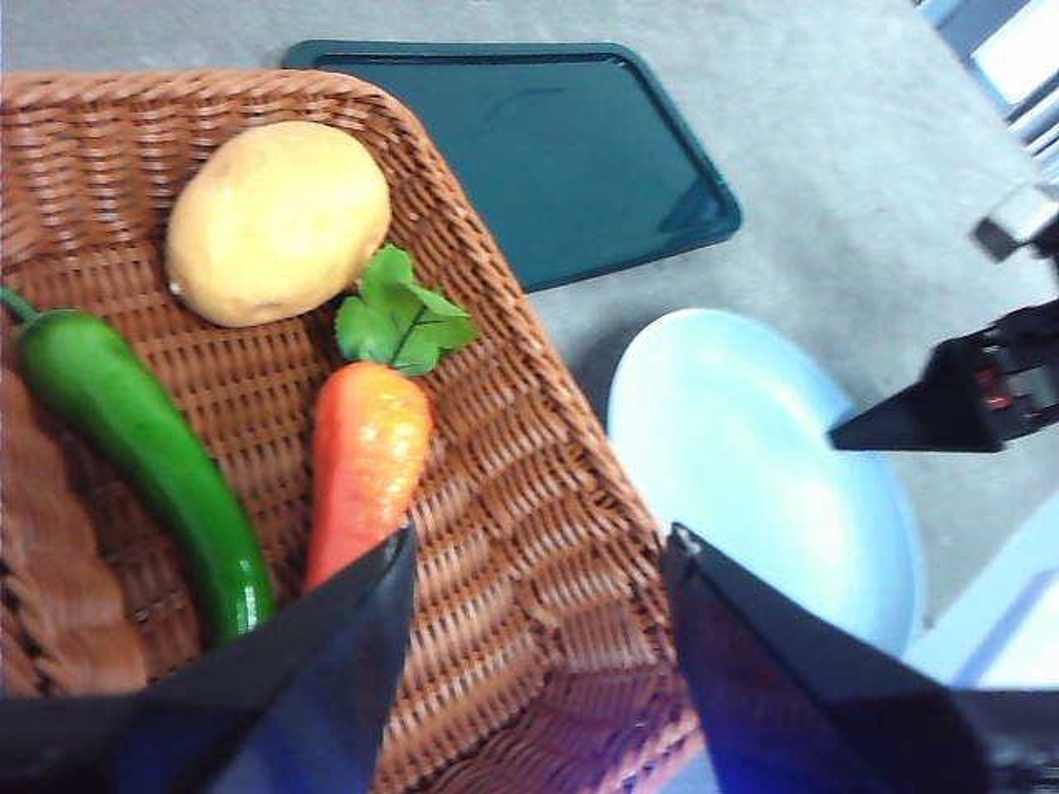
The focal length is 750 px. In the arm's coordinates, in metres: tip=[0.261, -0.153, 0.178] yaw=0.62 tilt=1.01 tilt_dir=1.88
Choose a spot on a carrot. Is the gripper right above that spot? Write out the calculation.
Carrot: pixel (373, 412)
Where the gripper would land: (335, 717)
Gap right in the picture ≈ -0.011 m (as if seen from straight overhead; perspective puts the point's pixel right of the landing spot)
Gap up in the picture ≈ 0.091 m
Picture right, in the arm's axes = (cos(yaw), sin(yaw)) = (cos(0.62), sin(0.62)) = (0.814, 0.581)
Picture up, in the arm's axes = (-sin(yaw), cos(yaw)) = (-0.581, 0.814)
Move = gap right * picture right + gap up * picture up = -0.011 * (0.814, 0.581) + 0.091 * (-0.581, 0.814) = (-0.062, 0.068) m
Target = tip + move = (0.261, -0.153) + (-0.062, 0.068) = (0.199, -0.085) m
Distance to move = sqrt((-0.062)^2 + 0.068^2) = 0.092 m
Lined up (within 0.02 m)? 0.092 >= 0.02, so no
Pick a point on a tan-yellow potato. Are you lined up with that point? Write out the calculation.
Tan-yellow potato: pixel (282, 219)
Where the gripper would land: (335, 717)
Gap right in the picture ≈ -0.055 m
Gap up in the picture ≈ 0.146 m
Picture right, in the arm's axes = (cos(yaw), sin(yaw)) = (cos(0.62), sin(0.62)) = (0.814, 0.581)
Picture up, in the arm's axes = (-sin(yaw), cos(yaw)) = (-0.581, 0.814)
Move = gap right * picture right + gap up * picture up = -0.055 * (0.814, 0.581) + 0.146 * (-0.581, 0.814) = (-0.130, 0.087) m
Target = tip + move = (0.261, -0.153) + (-0.130, 0.087) = (0.131, -0.066) m
Distance to move = sqrt((-0.130)^2 + 0.087^2) = 0.156 m
Lined up (within 0.02 m)? 0.156 >= 0.02, so no
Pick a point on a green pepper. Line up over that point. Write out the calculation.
Green pepper: pixel (78, 368)
Where the gripper would land: (335, 717)
Gap right in the picture ≈ -0.102 m
Gap up in the picture ≈ 0.088 m
Picture right, in the arm's axes = (cos(yaw), sin(yaw)) = (cos(0.62), sin(0.62)) = (0.814, 0.581)
Picture up, in the arm's axes = (-sin(yaw), cos(yaw)) = (-0.581, 0.814)
Move = gap right * picture right + gap up * picture up = -0.102 * (0.814, 0.581) + 0.088 * (-0.581, 0.814) = (-0.134, 0.012) m
Target = tip + move = (0.261, -0.153) + (-0.134, 0.012) = (0.127, -0.141) m
Distance to move = sqrt((-0.134)^2 + 0.012^2) = 0.135 m
Lined up before moving (within 0.02 m)? 0.135 >= 0.02, so no
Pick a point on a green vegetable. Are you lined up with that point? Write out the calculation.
Green vegetable: pixel (399, 323)
Where the gripper would land: (335, 717)
Gap right in the picture ≈ -0.007 m (as if seen from straight overhead; perspective puts the point's pixel right of the landing spot)
Gap up in the picture ≈ 0.128 m
Picture right, in the arm's axes = (cos(yaw), sin(yaw)) = (cos(0.62), sin(0.62)) = (0.814, 0.581)
Picture up, in the arm's axes = (-sin(yaw), cos(yaw)) = (-0.581, 0.814)
Move = gap right * picture right + gap up * picture up = -0.007 * (0.814, 0.581) + 0.128 * (-0.581, 0.814) = (-0.080, 0.100) m
Target = tip + move = (0.261, -0.153) + (-0.080, 0.100) = (0.181, -0.053) m
Distance to move = sqrt((-0.080)^2 + 0.100^2) = 0.128 m
Lined up (within 0.02 m)? 0.128 >= 0.02, so no
